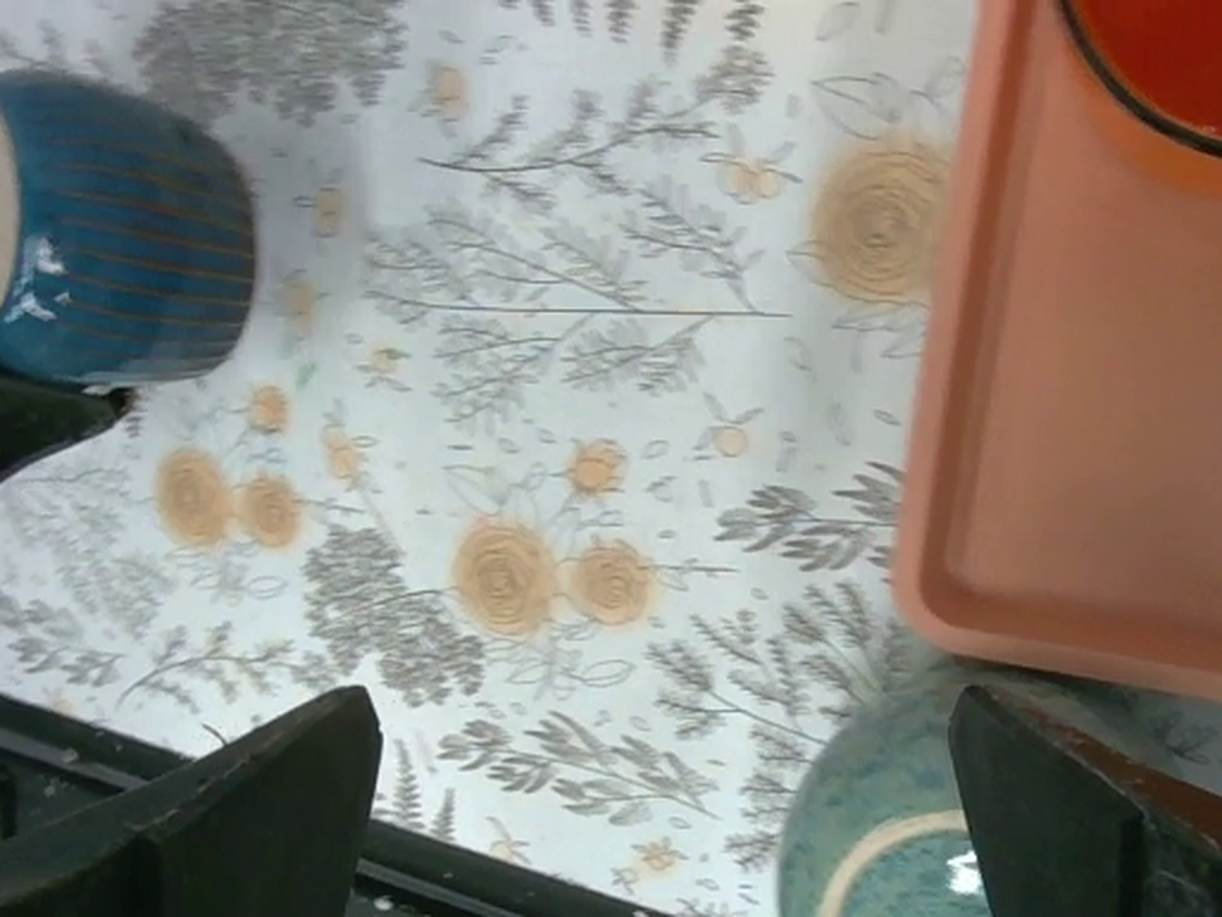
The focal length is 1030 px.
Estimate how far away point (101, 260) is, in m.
0.281
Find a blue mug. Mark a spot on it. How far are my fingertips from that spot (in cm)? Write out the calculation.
Where the fingertips would meet: at (664, 708), depth ≈ 14.9 cm
Blue mug: at (89, 194), depth ≈ 27.5 cm
Ahead = object depth - fingertip depth = 27.5 - 14.9 = 12.6 cm
Right of the fingertips ≈ -15.6 cm
Down from the fingertips ≈ -12.3 cm
Total distance = sqrt(ahead^2 + right^2 + down^2) = sqrt(12.6^2 + (-15.6)^2 + (-12.3)^2) = 23.5 cm
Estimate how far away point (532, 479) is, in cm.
35.0
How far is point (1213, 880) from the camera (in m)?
0.080
